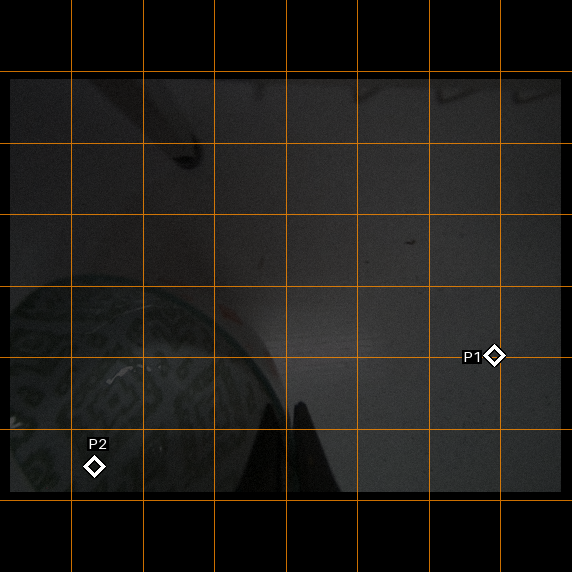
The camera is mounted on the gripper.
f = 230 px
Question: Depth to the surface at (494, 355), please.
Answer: about 18.6 centimeters

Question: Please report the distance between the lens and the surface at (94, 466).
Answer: about 10.0 centimeters

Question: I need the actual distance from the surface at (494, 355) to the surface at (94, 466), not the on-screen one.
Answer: about 26.4 centimeters

